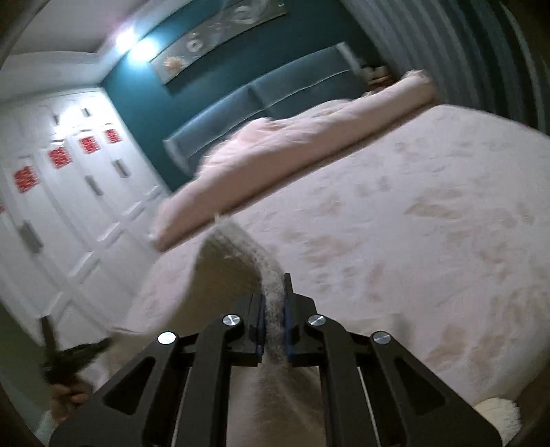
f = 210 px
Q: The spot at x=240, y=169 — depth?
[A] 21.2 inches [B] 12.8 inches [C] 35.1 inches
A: C
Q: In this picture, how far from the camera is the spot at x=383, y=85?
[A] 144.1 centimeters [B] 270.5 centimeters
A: A
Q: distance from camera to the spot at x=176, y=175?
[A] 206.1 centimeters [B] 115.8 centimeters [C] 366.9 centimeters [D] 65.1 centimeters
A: A
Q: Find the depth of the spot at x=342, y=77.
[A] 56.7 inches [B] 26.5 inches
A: A
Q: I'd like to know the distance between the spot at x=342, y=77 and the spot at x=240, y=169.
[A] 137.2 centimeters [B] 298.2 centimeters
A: A
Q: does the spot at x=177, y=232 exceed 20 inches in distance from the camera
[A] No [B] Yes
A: B
